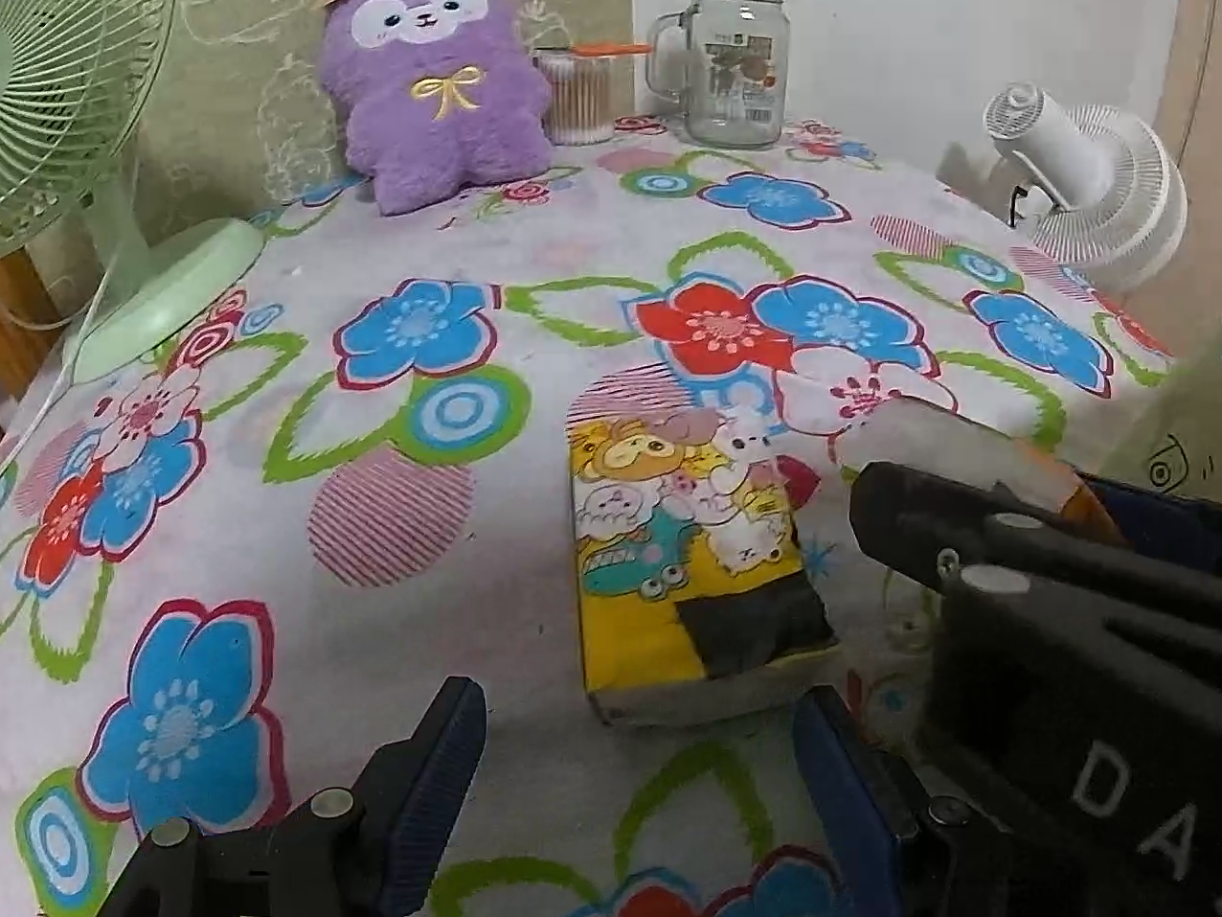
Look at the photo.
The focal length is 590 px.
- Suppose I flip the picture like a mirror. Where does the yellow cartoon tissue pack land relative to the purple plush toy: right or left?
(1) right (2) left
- (2) left
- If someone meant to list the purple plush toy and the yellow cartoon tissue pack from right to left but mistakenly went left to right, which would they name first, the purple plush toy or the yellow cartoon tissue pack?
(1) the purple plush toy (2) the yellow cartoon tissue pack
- (1) the purple plush toy
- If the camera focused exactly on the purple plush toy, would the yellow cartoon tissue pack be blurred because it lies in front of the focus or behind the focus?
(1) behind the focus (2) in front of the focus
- (2) in front of the focus
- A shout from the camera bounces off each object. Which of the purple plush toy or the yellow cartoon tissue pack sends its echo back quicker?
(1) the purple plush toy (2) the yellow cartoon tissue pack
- (2) the yellow cartoon tissue pack
